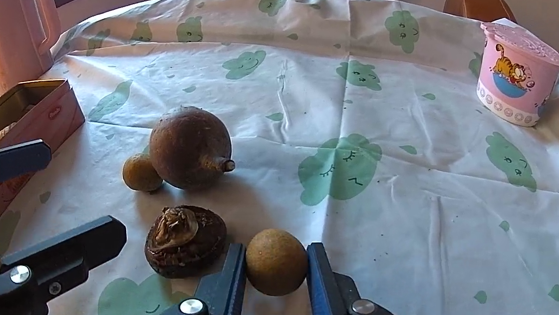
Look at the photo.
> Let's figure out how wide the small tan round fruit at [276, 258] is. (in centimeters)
The real width of the small tan round fruit at [276, 258] is roughly 2.3 centimetres.
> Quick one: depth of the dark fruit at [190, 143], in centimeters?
The camera is separated from the dark fruit at [190, 143] by 14.3 centimetres.
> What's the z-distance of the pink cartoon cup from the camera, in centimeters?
The z-distance from the camera to the pink cartoon cup is 20.2 centimetres.
